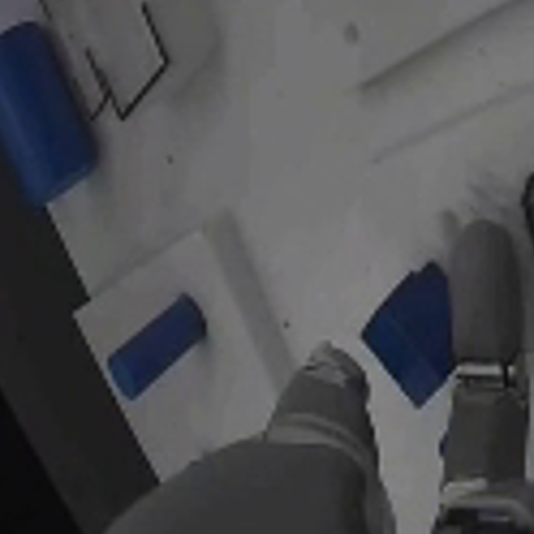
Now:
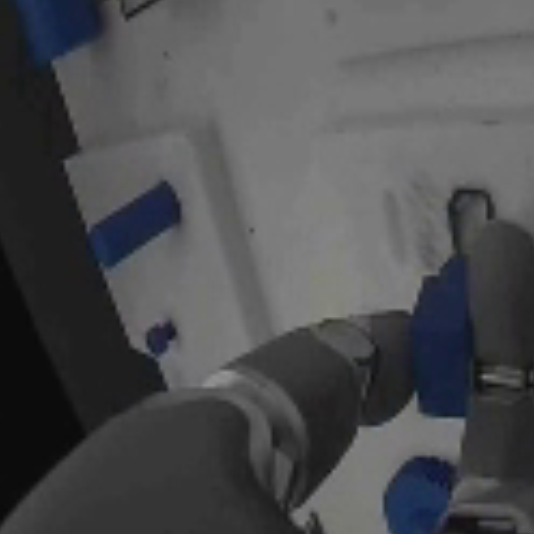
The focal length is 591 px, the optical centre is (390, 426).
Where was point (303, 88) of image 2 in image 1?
[328, 135]
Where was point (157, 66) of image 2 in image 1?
[161, 174]
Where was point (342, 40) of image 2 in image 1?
[368, 54]
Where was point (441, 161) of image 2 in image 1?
[506, 150]
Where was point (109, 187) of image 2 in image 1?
[123, 316]
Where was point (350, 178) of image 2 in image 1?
[400, 213]
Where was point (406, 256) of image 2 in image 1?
hidden
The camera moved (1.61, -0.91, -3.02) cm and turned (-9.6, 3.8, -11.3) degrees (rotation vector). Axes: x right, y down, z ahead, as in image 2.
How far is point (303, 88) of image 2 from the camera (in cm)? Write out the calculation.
In image 1: (328, 135)
Lens distortion: too large to triangulate
Depth by eye ≈ 17.8 cm
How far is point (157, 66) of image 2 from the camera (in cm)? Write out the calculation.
In image 1: (161, 174)
Lens distortion: too large to triangulate
Depth by eye ≈ 22.3 cm
